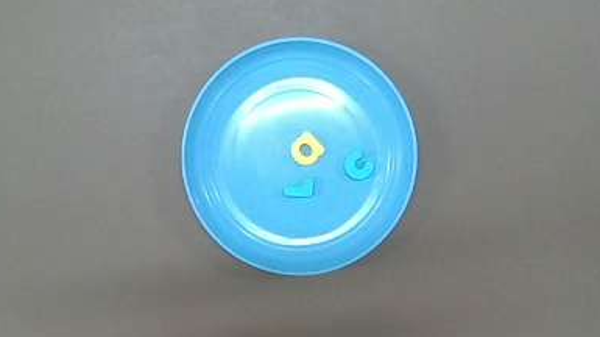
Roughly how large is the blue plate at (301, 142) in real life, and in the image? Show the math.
True span ≈ 19.7 cm
Edge pixels: (300, 38), (300, 273)
Span in pixels = 273 - 38 = 235 px
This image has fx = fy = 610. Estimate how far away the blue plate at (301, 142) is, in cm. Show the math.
Depth = focal length * true span / span in pixels = 610 * 19.7 / 235 = 51.1 cm
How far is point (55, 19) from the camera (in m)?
0.505
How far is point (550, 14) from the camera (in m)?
0.511
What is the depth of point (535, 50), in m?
0.517
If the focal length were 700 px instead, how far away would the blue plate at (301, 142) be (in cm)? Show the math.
Depth = focal length * true span / span in pixels = 700 * 19.7 / 235 = 58.7 cm
